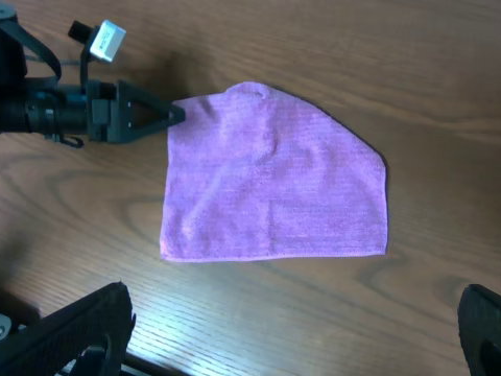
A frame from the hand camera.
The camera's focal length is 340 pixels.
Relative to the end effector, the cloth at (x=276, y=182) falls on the left.
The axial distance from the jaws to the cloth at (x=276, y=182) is 13.1 inches.
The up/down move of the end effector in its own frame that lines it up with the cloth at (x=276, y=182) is 4.2 inches down.
